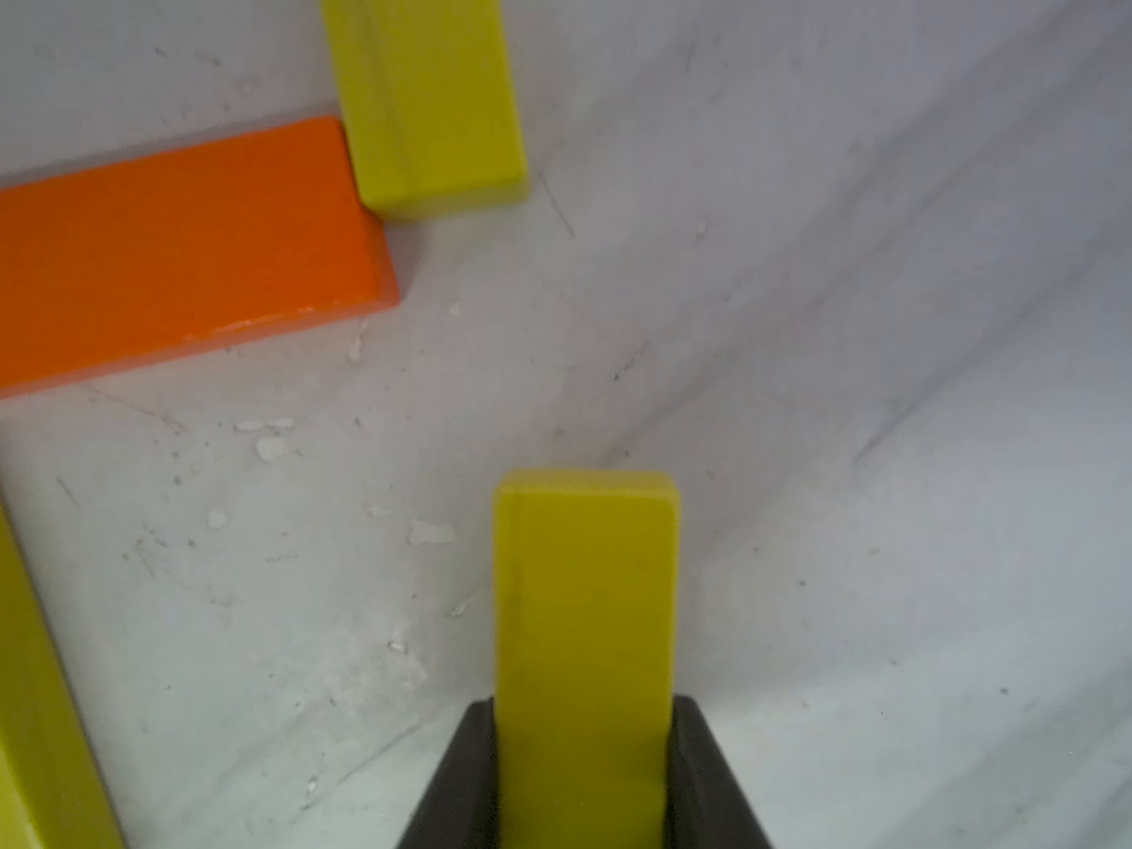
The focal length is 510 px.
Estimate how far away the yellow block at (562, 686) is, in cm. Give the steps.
Real span ~ 2.7 cm
Edge pixels: (496, 686), (671, 686)
Span in the image = 671 - 496 = 175 px
Distance from the camera = focal length * real span / span in the image = 510 * 2.7 / 175 = 7.9 cm
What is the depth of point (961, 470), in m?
0.112
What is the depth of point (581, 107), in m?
0.098
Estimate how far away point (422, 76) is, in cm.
8.5
